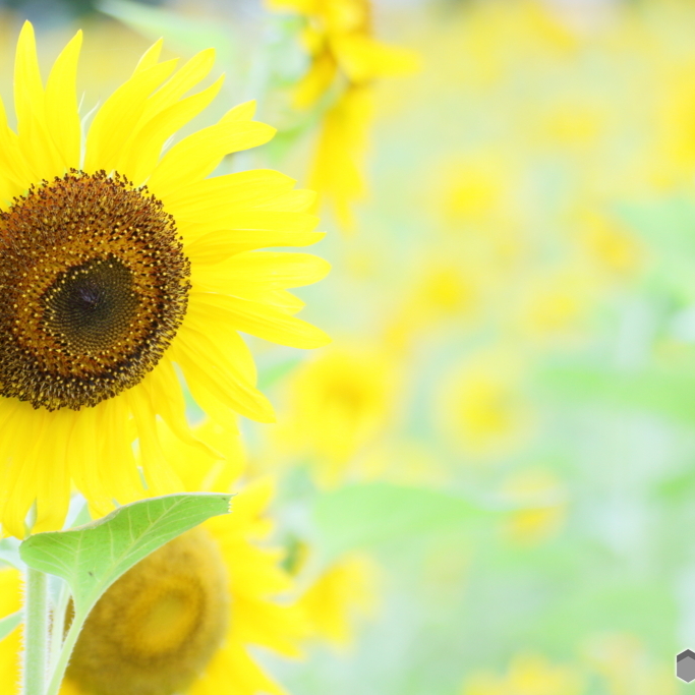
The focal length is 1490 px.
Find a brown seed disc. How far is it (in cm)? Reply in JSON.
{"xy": [77, 291], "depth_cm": 64.9}
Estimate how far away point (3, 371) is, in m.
0.631
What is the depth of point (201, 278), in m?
0.636
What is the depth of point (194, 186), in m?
0.626
